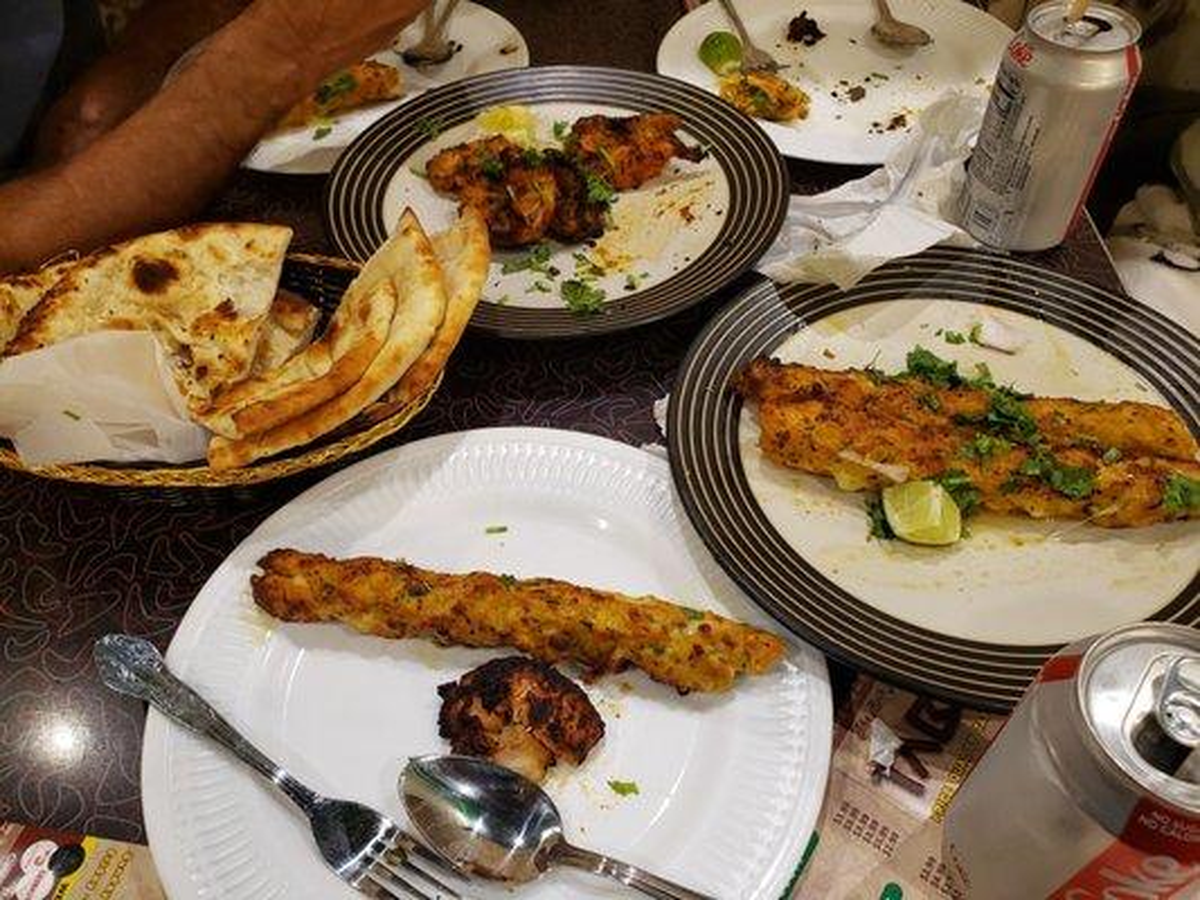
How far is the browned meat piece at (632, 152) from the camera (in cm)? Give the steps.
Edge pixels: (567, 153), (700, 149)
Physical size ≈ 8.3 cm
Apparent size = √((700 − 567)² + (153 − 149)²) = 133 px
Focal length ≈ 960 px
Distance from the camera = focal length × physical size ÷ apparent size = 960 × 8.3 ÷ 133 = 59.9 cm
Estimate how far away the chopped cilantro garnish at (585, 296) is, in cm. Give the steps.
Edge pixels: (560, 296), (604, 296)
Physical size ≈ 2.4 cm
Apparent size = 604 − 560 = 44 px
Distance from the camera = focal length × physical size ÷ apparent size = 960 × 2.4 ÷ 44 = 52.4 cm
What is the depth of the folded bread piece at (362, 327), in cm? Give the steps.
Edge pixels: (422, 227), (212, 469)
Physical size ≈ 14.1 cm
Apparent size = √((422 − 212)² + (469 − 227)²) = 320 px
Distance from the camera = focal length × physical size ÷ apparent size = 960 × 14.1 ÷ 320 = 42.3 cm
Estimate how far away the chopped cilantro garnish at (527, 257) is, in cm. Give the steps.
Edge pixels: (501, 265), (551, 254)
Physical size ≈ 2.9 cm
Apparent size = √((551 − 501)² + (265 − 254)²) = 51 px
Distance from the camera = focal length × physical size ÷ apparent size = 960 × 2.9 ÷ 51 = 54.6 cm
